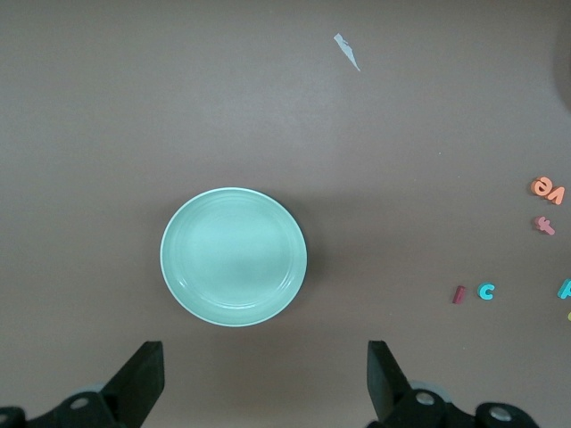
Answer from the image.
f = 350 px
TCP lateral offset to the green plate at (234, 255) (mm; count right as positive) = -67
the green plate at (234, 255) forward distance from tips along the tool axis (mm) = 324
